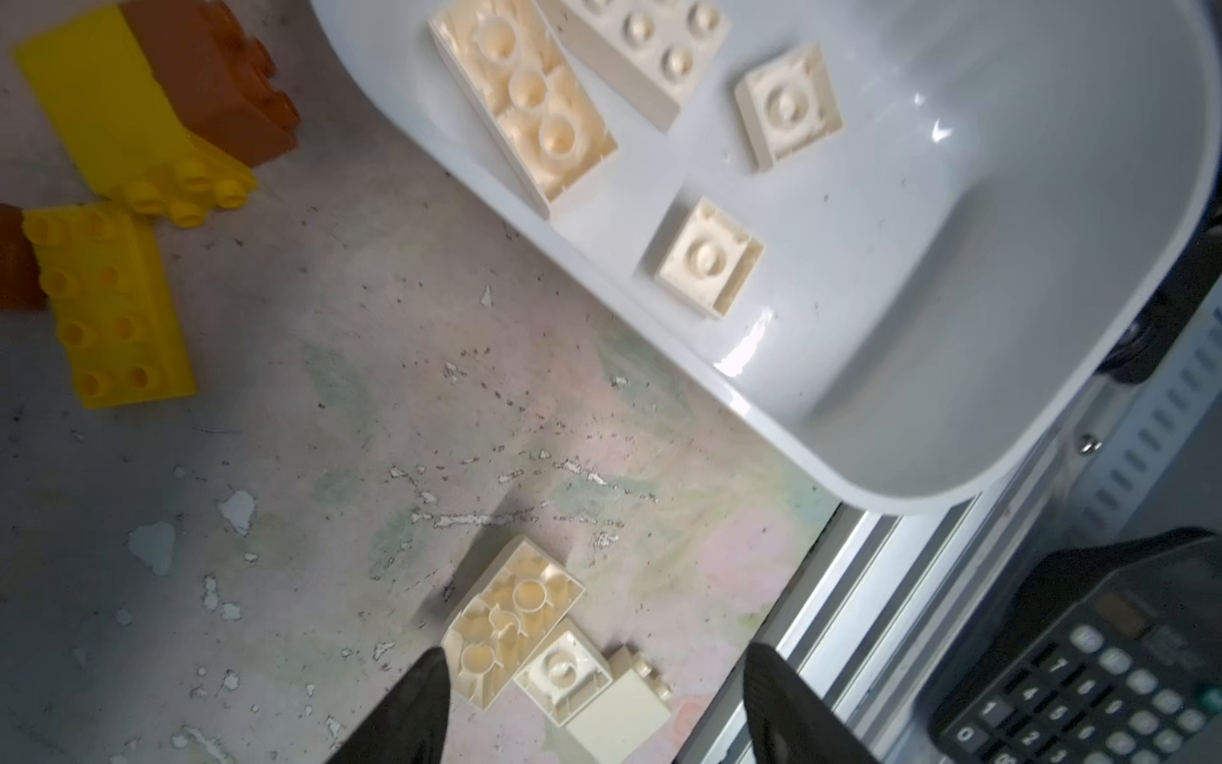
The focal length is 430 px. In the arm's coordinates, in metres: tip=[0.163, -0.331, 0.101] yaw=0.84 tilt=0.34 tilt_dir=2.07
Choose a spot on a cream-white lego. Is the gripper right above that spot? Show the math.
Cream-white lego: at (503, 56)
Spot straight below the gripper: (568, 500)
Gap right in the image ~ -0.020 m
Gap up in the image ~ 0.148 m
Image right, in the arm's axes = (cos(yaw), sin(yaw)) = (cos(0.84), sin(0.84)) = (0.667, 0.745)
Image up, in the arm's axes = (-sin(yaw), cos(yaw)) = (-0.745, 0.667)
Move = gap right * image right + gap up * image up = -0.020 * (0.667, 0.745) + 0.148 * (-0.745, 0.667) = (-0.124, 0.084) m
New position = tip + move = (0.163, -0.331) + (-0.124, 0.084) = (0.039, -0.247) m
Distance to move = sqrt((-0.124)**2 + 0.084**2) = 0.150 m
Lined up (within 0.02 m)? 0.150 >= 0.02, so no
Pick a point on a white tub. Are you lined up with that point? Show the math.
White tub: at (974, 234)
Spot straight below the gripper: (568, 500)
Gap right in the image ~ 0.173 m
Gap up in the image ~ 0.107 m
Image right, in the arm's axes = (cos(yaw), sin(yaw)) = (cos(0.84), sin(0.84)) = (0.667, 0.745)
Image up, in the arm's axes = (-sin(yaw), cos(yaw)) = (-0.745, 0.667)
Move = gap right * image right + gap up * image up = 0.173 * (0.667, 0.745) + 0.107 * (-0.745, 0.667) = (0.036, 0.200) m
New position = tip + move = (0.163, -0.331) + (0.036, 0.200) = (0.199, -0.131) m
Distance to move = sqrt(0.036**2 + 0.200**2) = 0.203 m
Lined up (within 0.02 m)? 0.203 >= 0.02, so no
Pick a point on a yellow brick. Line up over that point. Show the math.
Yellow brick: at (95, 245)
Spot straight below the gripper: (568, 500)
Gap right in the image ~ -0.153 m
Gap up in the image ~ 0.095 m
Image right, in the arm's axes = (cos(yaw), sin(yaw)) = (cos(0.84), sin(0.84)) = (0.667, 0.745)
Image up, in the arm's axes = (-sin(yaw), cos(yaw)) = (-0.745, 0.667)
Move = gap right * image right + gap up * image up = -0.153 * (0.667, 0.745) + 0.095 * (-0.745, 0.667) = (-0.173, -0.051) m
New position = tip + move = (0.163, -0.331) + (-0.173, -0.051) = (-0.010, -0.382) m
Distance to move = sqrt((-0.173)**2 + (-0.051)**2) = 0.180 m
Lined up to begin with (within 0.02 m)? 0.180 >= 0.02, so no
